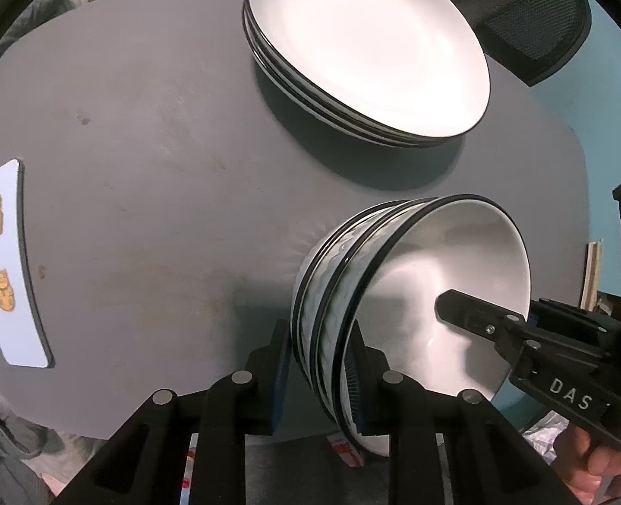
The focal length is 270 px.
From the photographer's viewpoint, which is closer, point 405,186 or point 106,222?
point 106,222

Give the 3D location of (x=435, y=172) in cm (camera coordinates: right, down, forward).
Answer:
(7.8, -5.1, 14.9)

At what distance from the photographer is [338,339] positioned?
0.079 m

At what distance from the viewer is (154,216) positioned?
107mm

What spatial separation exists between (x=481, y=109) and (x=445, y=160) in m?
0.052

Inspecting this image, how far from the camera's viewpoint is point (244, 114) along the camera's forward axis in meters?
0.114

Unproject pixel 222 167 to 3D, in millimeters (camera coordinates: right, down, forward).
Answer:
(-41, -39, 114)

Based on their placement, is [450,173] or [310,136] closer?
[310,136]

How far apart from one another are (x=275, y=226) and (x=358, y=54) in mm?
109

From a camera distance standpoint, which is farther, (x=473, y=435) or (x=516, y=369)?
(x=516, y=369)

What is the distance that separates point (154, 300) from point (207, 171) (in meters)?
0.066

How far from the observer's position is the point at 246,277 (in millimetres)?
123

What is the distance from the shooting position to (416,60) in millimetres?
125

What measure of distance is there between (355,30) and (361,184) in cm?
9.9

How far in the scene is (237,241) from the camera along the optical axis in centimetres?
12.0

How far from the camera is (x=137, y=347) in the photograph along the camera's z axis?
0.359ft

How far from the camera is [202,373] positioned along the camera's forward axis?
0.121 m

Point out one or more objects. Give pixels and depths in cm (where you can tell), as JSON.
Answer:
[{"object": "white phone", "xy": [8, 265]}, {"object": "black mesh chair", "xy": [537, 32]}, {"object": "bowls", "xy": [408, 296]}, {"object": "grey desk", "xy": [153, 183], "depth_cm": 10.5}]
